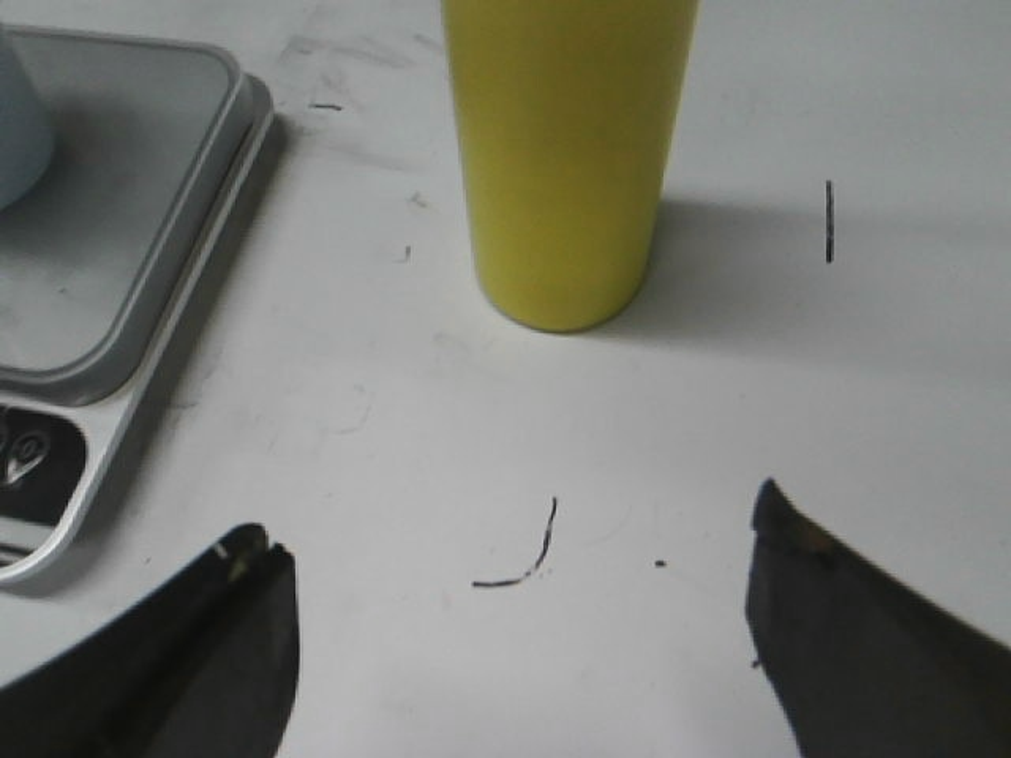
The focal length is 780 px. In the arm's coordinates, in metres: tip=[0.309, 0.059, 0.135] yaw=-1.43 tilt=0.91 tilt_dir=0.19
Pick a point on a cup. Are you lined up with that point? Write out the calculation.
Cup: pixel (566, 86)
Going straight down, the gripper lands at: (547, 700)
Offset right in the image: about 0.013 m
Offset up in the image: about 0.113 m
Image right, in the arm's axes = (cos(yaw), sin(yaw)) = (cos(-1.43), sin(-1.43)) = (0.140, -0.990)
Image up, in the arm's axes = (-sin(yaw), cos(yaw)) = (0.990, 0.140)
Move = offset right * image right + offset up * image up = 0.013 * (0.140, -0.990) + 0.113 * (0.990, 0.140) = (0.114, 0.003) m
Target = tip + move = (0.309, 0.059) + (0.114, 0.003) = (0.423, 0.062) m
Length of the move = sqrt(0.114^2 + 0.003^2) = 0.114 m
Lined up (within 0.02 m)? 0.114 >= 0.02, so no
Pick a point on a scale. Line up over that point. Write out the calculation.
Scale: pixel (160, 122)
Going straight down, the gripper lands at: (547, 700)
Offset right in the image: about -0.130 m
Offset up in the image: about 0.188 m
Image right, in the arm's axes = (cos(yaw), sin(yaw)) = (cos(-1.43), sin(-1.43)) = (0.140, -0.990)
Image up, in the arm's axes = (-sin(yaw), cos(yaw)) = (0.990, 0.140)
Move = offset right * image right + offset up * image up = -0.130 * (0.140, -0.990) + 0.188 * (0.990, 0.140) = (0.168, 0.155) m
Target = tip + move = (0.309, 0.059) + (0.168, 0.155) = (0.477, 0.214) m
Length of the move = sqrt(0.168^2 + 0.155^2) = 0.229 m
Lined up already (within 0.02 m)? 0.229 >= 0.02, so no
